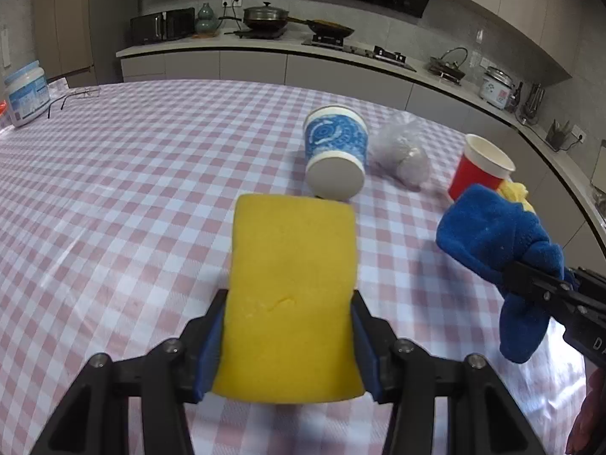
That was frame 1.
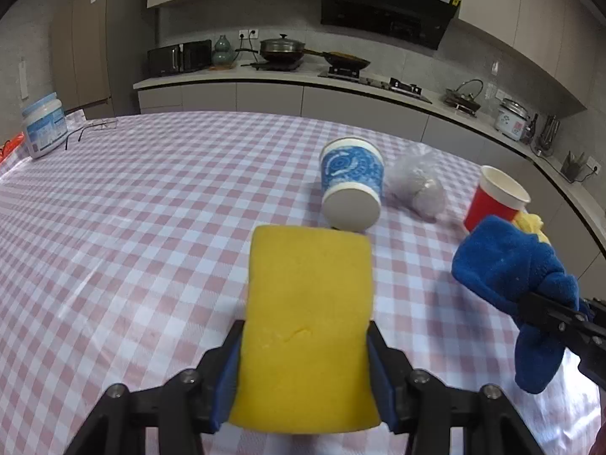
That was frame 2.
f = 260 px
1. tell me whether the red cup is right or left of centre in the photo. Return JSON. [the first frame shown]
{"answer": "right"}
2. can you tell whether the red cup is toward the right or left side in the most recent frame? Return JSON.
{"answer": "right"}
